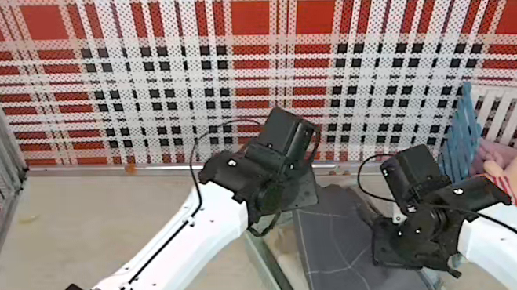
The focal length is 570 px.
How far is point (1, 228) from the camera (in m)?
1.201
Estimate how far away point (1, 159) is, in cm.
120.0
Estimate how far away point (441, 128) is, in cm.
122.5
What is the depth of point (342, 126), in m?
1.230
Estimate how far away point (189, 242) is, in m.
0.584
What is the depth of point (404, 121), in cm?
121.7
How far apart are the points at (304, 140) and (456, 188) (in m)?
0.189
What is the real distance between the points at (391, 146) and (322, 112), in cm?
18.8
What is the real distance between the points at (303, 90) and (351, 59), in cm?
11.5
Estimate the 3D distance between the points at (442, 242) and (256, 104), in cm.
62.6
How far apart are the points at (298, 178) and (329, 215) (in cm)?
16.8
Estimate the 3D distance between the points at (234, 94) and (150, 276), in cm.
68.3
